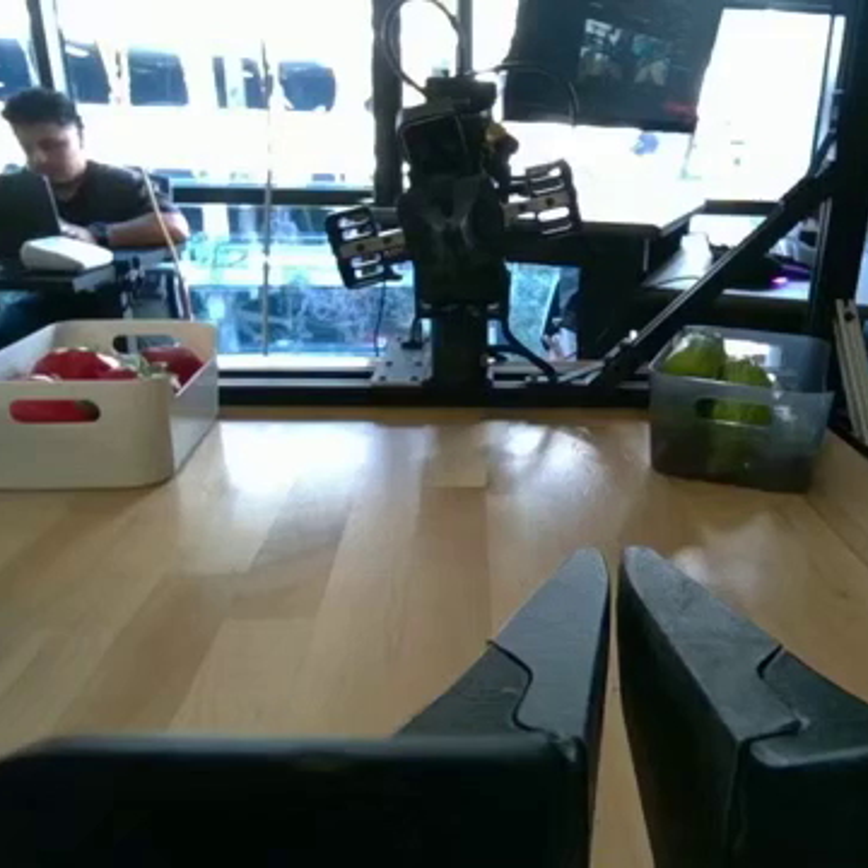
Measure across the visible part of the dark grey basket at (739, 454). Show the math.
Physical size ≈ 13.2 cm
Edges: (651, 399), (828, 417)
Size in pixels = √((828 − 651)² + (417 − 399)²) = 178 px
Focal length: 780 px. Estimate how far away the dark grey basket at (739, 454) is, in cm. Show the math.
Depth = focal length × physical size / size in pixels = 780 × 13.2 / 178 = 57.8 cm
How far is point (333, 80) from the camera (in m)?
3.253
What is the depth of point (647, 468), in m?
0.644
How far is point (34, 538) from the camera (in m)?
0.493
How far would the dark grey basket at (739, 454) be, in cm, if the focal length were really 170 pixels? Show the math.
Depth = focal length × physical size / size in pixels = 170 × 13.2 / 178 = 12.6 cm
